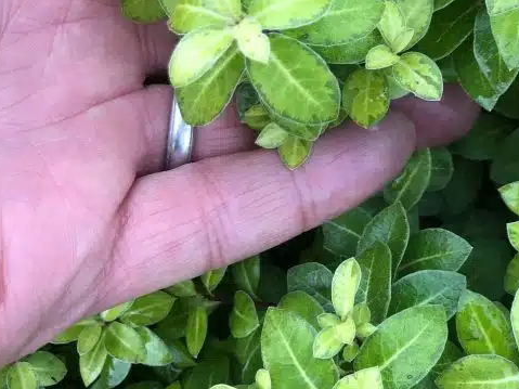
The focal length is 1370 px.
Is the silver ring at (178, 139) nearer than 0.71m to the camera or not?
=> Yes.
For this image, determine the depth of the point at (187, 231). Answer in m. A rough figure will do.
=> 0.31m.
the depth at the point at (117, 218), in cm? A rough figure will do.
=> 30cm.
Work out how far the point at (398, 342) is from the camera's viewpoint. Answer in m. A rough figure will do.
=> 0.27m.
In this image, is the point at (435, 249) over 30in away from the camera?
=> No.
